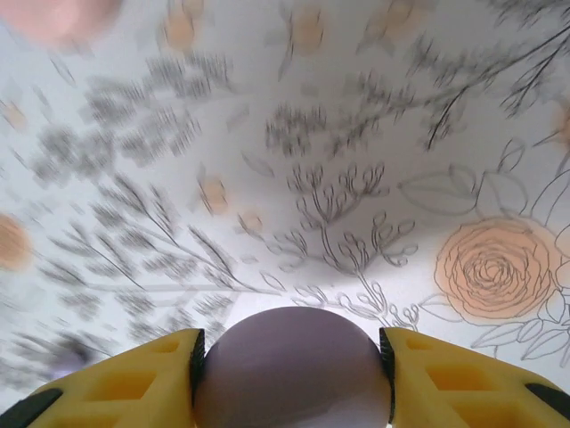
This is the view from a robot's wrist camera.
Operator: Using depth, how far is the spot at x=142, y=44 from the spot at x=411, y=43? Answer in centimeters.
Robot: approx. 9.8 cm
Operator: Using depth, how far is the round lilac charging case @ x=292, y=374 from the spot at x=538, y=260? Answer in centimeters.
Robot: approx. 9.7 cm
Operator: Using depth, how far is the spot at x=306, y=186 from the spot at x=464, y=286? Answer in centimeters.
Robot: approx. 6.8 cm
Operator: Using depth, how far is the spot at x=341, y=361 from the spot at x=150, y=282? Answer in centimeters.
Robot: approx. 11.1 cm
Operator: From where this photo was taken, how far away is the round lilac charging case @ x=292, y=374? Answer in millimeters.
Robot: approx. 73 mm
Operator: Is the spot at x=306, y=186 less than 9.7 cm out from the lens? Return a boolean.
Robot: false
